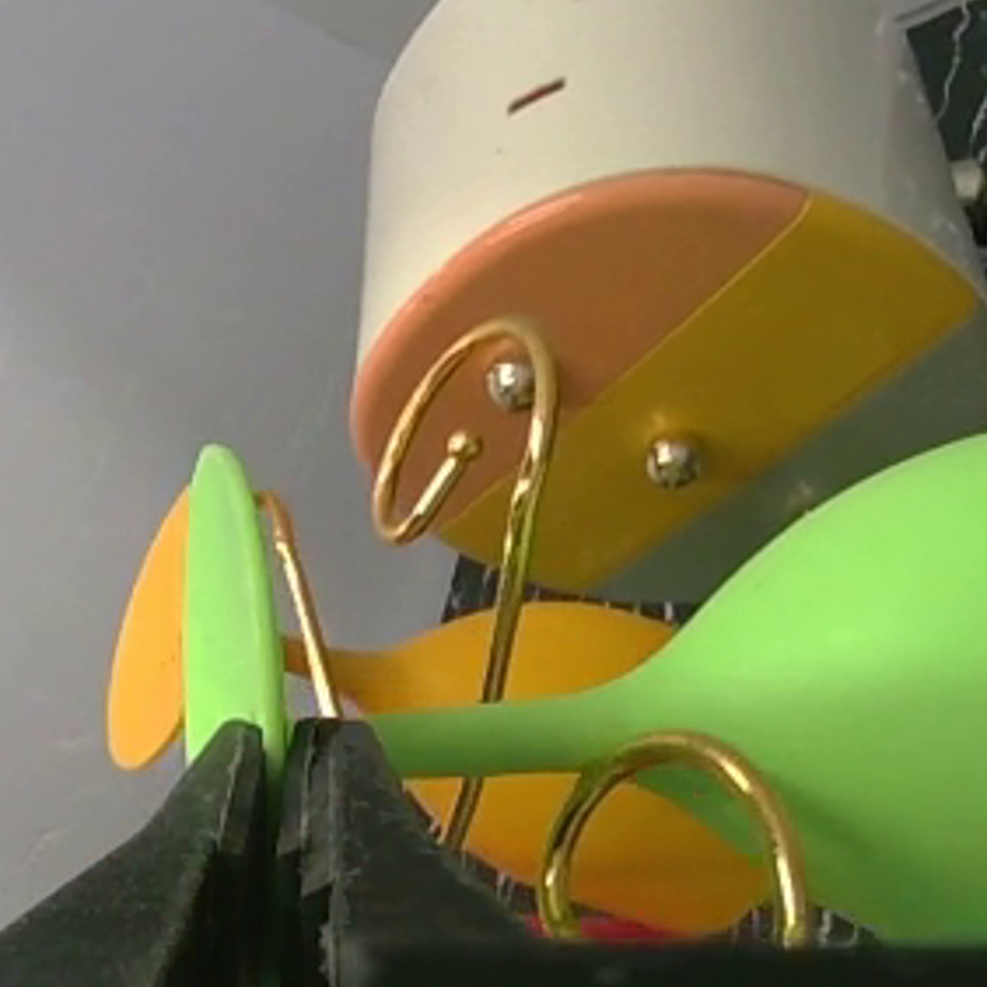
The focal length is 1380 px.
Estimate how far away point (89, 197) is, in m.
0.84
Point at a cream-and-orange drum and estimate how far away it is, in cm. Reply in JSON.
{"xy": [656, 145], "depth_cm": 43.7}
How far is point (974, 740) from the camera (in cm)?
16.4
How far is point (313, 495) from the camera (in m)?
0.91
